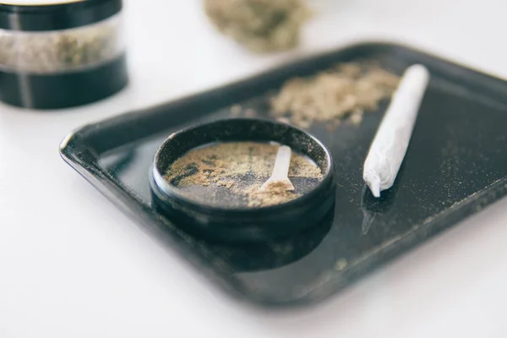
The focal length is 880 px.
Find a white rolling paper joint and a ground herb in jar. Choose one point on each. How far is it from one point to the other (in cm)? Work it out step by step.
White rolling paper joint: pixel (395, 130), depth ≈ 29.9 cm
Ground herb in jar: pixel (239, 174), depth ≈ 28.3 cm
Gap in the image plane ≈ 5.5 cm
Depth gap = 29.9 - 28.3 = 1.6 cm
Distance = √(gap in the image plane² + depth gap²) = √(5.5² + 1.6²) = 5.7 cm
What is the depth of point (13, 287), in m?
0.250
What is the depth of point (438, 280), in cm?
25.3
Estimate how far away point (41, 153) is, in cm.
31.3
